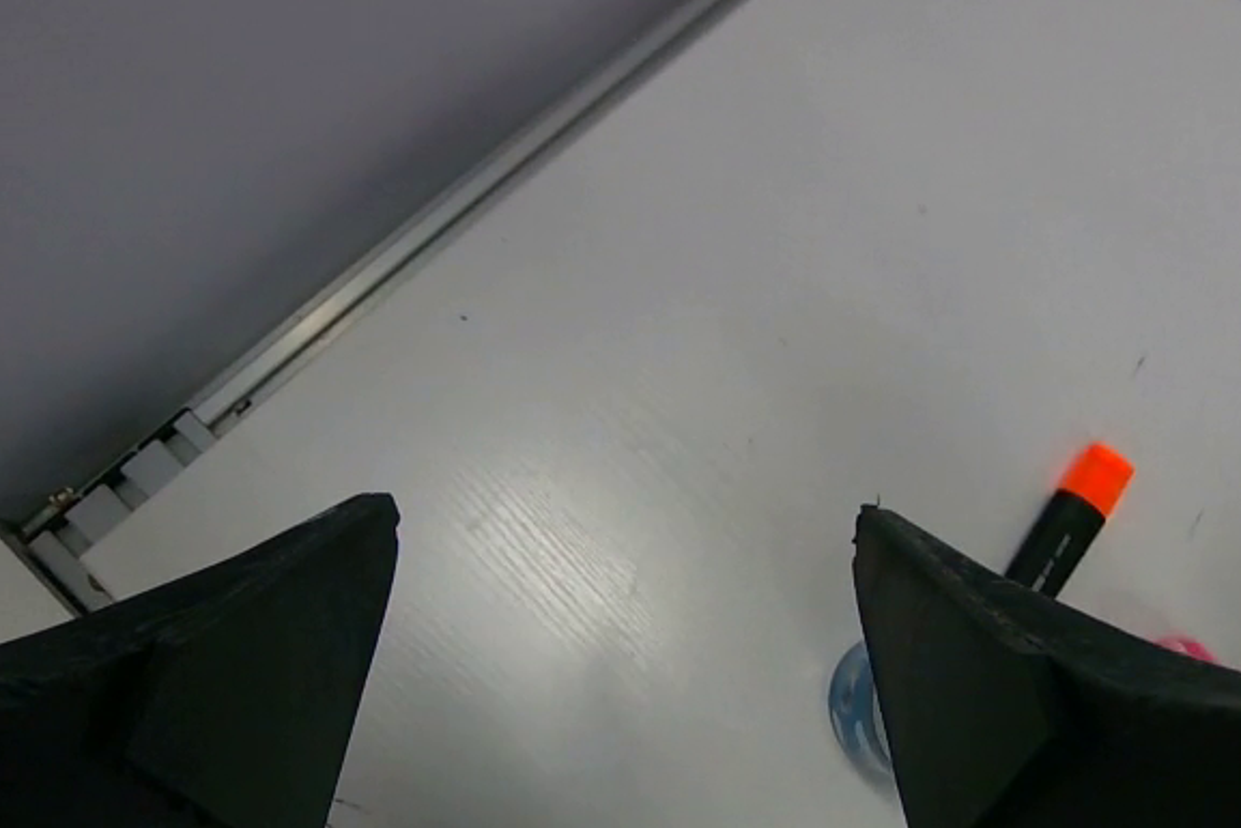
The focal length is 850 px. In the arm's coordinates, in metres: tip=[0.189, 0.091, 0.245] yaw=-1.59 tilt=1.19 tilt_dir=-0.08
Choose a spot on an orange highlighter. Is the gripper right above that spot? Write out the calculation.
Orange highlighter: pixel (1076, 510)
Where the gripper would land: (558, 623)
Error right in the picture ≈ 0.244 m
Error up in the picture ≈ 0.055 m
Picture right, in the arm's axes = (cos(yaw), sin(yaw)) = (cos(-1.59), sin(-1.59)) = (-0.019, -1.000)
Picture up, in the arm's axes = (-sin(yaw), cos(yaw)) = (1.000, -0.019)
Move = error right · picture right + error up · picture up = 0.244 · (-0.019, -1.000) + 0.055 · (1.000, -0.019) = (0.050, -0.245) m
New position = tip + move = (0.189, 0.091) + (0.050, -0.245) = (0.239, -0.154) m
Distance to move = √(0.050² + (-0.245)²) = 0.250 m
Lined up (within 0.02 m)? 0.250 ≥ 0.02, so no
